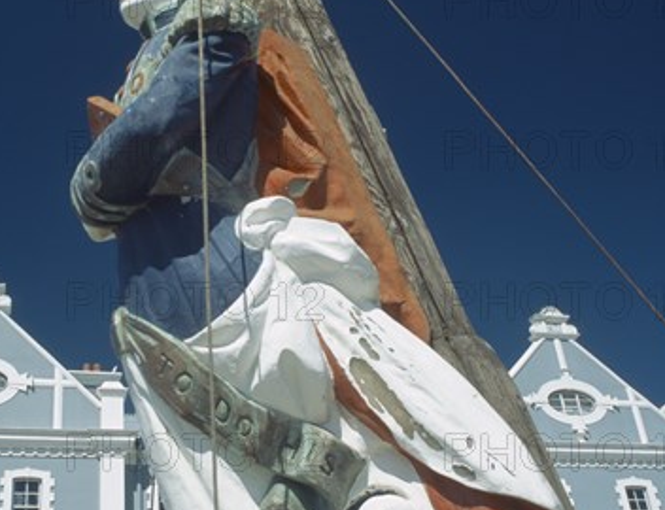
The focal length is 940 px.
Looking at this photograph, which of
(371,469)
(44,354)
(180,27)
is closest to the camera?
(371,469)

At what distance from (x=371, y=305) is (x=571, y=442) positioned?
19.7 m

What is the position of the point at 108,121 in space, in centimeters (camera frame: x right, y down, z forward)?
(-86, -51, 355)

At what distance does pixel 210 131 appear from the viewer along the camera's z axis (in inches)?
124

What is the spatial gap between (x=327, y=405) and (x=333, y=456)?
164 mm

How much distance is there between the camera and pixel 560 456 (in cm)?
2092

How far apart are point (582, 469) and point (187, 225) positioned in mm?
19890

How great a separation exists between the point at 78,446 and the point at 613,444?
11833 millimetres

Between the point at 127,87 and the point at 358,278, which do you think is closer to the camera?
the point at 358,278

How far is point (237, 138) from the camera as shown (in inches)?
126

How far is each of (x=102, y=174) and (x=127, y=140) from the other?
5.9 inches

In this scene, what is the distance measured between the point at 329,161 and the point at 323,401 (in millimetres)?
843

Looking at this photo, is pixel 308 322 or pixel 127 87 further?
pixel 127 87

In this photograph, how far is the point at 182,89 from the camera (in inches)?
120

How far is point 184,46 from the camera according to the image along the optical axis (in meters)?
3.14

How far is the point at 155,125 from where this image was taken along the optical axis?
3005 mm

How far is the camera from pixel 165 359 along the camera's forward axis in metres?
2.81

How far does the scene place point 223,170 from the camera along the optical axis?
10.3 ft

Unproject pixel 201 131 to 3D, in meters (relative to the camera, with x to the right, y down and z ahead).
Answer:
(-0.43, -0.40, 3.05)

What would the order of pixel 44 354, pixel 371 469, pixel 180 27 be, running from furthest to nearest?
pixel 44 354, pixel 180 27, pixel 371 469

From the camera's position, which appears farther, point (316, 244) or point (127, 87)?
point (127, 87)

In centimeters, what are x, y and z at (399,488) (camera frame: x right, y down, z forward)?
(18, 65, 263)

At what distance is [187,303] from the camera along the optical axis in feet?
9.51
